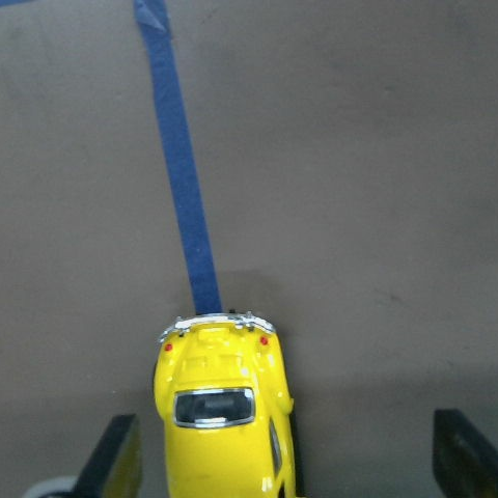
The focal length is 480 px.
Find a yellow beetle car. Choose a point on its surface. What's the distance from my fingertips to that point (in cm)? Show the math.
Where the fingertips would meet: at (283, 422), depth ≈ 16.0 cm
Yellow beetle car: at (221, 394), depth ≈ 15.3 cm
Forward = object depth - fingertip depth = 15.3 - 16.0 = -0.7 cm
Right of the fingertips ≈ -2.0 cm
Down from the fingertips ≈ -1.1 cm
Distance = √(forward² + right² + down²) = √((-0.7)² + (-2.0)² + (-1.1)²) = 2.4 cm
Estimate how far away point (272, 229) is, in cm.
16.9
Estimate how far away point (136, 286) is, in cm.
18.0
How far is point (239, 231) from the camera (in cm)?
17.1
